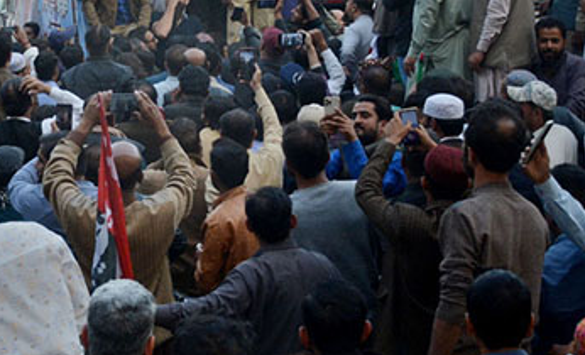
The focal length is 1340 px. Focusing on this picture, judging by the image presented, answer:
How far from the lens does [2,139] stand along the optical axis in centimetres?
831

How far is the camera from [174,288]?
6.99 m

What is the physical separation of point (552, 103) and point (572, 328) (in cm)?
225

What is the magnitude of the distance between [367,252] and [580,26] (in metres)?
4.63

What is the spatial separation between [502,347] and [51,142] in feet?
10.8

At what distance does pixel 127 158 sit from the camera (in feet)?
19.8

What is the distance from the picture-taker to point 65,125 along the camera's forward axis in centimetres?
847

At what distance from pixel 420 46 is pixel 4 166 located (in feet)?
13.0

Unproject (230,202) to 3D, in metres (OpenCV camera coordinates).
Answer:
(-0.29, 0.11, 6.23)

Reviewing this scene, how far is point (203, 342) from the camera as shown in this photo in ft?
12.4

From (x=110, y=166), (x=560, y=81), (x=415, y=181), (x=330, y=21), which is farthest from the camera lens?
(x=330, y=21)

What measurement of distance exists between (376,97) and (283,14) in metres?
6.20

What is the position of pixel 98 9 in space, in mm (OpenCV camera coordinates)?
(-2177, -1893, 14877)

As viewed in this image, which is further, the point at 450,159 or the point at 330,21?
the point at 330,21

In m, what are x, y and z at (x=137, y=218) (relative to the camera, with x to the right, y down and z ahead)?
(-0.68, 0.18, 5.83)

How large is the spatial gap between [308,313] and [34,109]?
210 inches

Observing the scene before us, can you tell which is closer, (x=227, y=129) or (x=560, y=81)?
(x=227, y=129)

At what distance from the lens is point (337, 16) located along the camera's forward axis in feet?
46.2

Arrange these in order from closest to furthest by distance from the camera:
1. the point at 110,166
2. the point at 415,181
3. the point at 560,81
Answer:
1. the point at 110,166
2. the point at 415,181
3. the point at 560,81

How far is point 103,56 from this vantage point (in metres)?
11.0

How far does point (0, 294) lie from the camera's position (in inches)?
191

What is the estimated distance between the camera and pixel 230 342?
380 centimetres

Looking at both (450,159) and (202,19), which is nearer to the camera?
(450,159)
